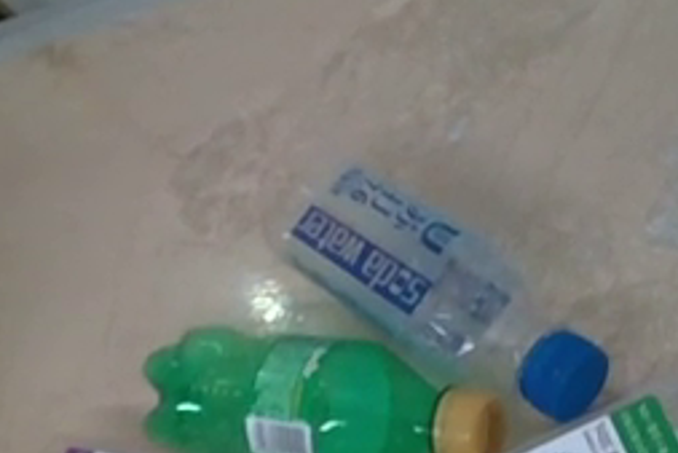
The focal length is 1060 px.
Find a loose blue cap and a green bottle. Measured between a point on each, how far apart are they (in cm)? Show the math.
Loose blue cap: pixel (564, 373), depth ≈ 38.8 cm
Green bottle: pixel (290, 406), depth ≈ 42.1 cm
Offset in the image plane ≈ 10.1 cm
Depth offset = 42.1 − 38.8 = 3.3 cm
Distance = √(offset in the image plane² + depth offset²) = √(10.1² + 3.3²) = 10.6 cm
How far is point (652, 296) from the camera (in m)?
0.424
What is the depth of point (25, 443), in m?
0.580
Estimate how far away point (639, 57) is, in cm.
47.8
